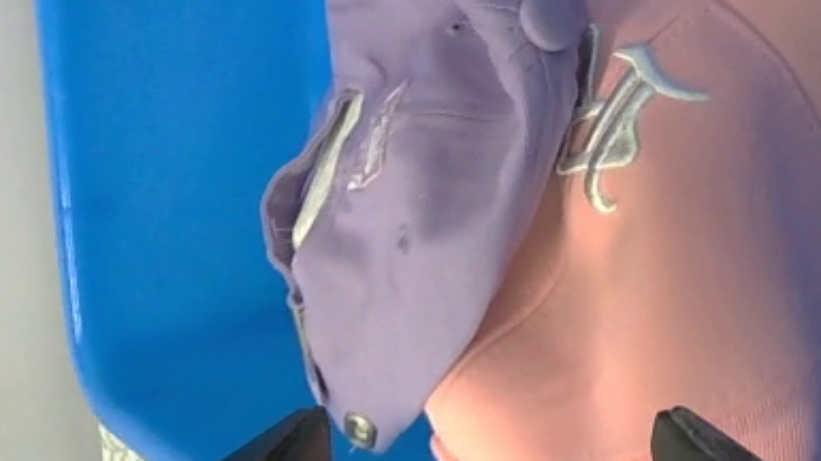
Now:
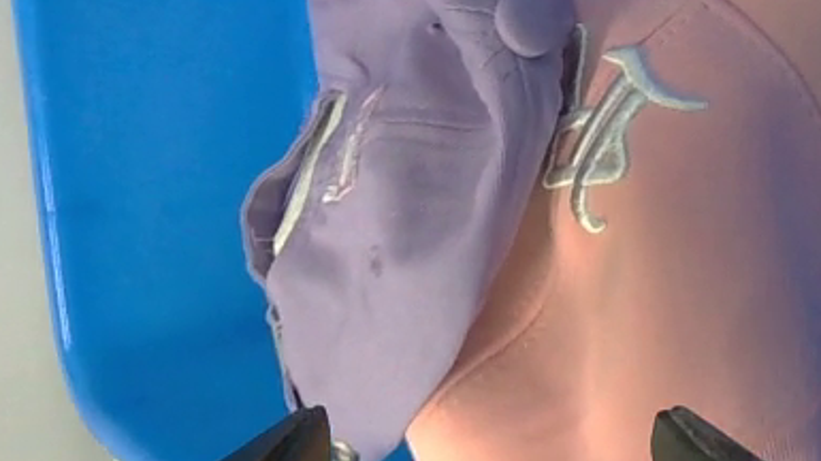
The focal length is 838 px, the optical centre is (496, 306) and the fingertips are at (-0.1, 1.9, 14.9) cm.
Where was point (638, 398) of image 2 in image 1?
[646, 362]
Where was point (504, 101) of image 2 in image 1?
[527, 91]
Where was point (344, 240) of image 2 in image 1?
[369, 223]
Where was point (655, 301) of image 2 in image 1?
[661, 275]
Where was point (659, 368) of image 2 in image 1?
[666, 335]
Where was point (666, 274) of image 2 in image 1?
[671, 250]
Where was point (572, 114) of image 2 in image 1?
[585, 105]
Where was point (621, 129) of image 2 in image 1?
[632, 118]
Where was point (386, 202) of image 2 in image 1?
[414, 185]
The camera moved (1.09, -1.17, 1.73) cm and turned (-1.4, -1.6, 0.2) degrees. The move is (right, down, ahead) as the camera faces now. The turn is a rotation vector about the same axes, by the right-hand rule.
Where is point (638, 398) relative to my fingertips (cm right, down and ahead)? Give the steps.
Same point in image 1: (646, 362)
Lens distortion: small
Corrected for the turn = (646, 362) rotated by (1.4, 1.6, -0.2) degrees = (670, 341)
Shift in y = 341 - 398 = -57 px
Pixels from centre = 341 - 306 = 35 px
Depth = (focal length × move down - pixels from centre × move ahead) / shift = (838 × (-1.17) - 35 × 1.73) / (-57) = (-980.46 - 60.55) / (-57) = -1041.01 / (-57) = 18.3 cm
Right of the camera = (x - centre x) × depth / focal length = (638 - 496) × 18.3 / 838 = 3.1 cm
Down from the camera = (y - centre y) × depth / focal length = (398 - 306) × 18.3 / 838 = 2.0 cm
Offset = (right, down, depth) - fingertips = (3.1, 2.0, 18.3) - (-0.1, 1.9, 14.9) = (3.2, 0.1, 3.4) cm
Would the fingertips close on that exact spot? no
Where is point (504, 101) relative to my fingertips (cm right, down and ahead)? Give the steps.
Same point in image 1: (527, 91)
Lens distortion: small
Corrected for the turn = (527, 91) rotated by (1.4, 1.6, -0.2) degrees = (550, 69)
Shift in x = 550 - 504 = 46 px
Pixels from centre = 550 - 496 = 54 px
Depth = (focal length × move right - pixels from centre × move ahead) / shift = (838 × 1.09 - 54 × 1.73) / 46 = (913.42 - 93.42) / 46 = 820 / 46 = 17.8 cm
Right of the camera = (x - centre x) × depth / focal length = (504 - 496) × 17.8 / 838 = 0.2 cm
Down from the camera = (y - centre y) × depth / focal length = (101 - 306) × 17.8 / 838 = -4.4 cm
Offset = (right, down, depth) - fingertips = (0.2, -4.4, 17.8) - (-0.1, 1.9, 14.9) = (0.3, -6.3, 2.9) cm
Would the fingertips close on that exact spot? no
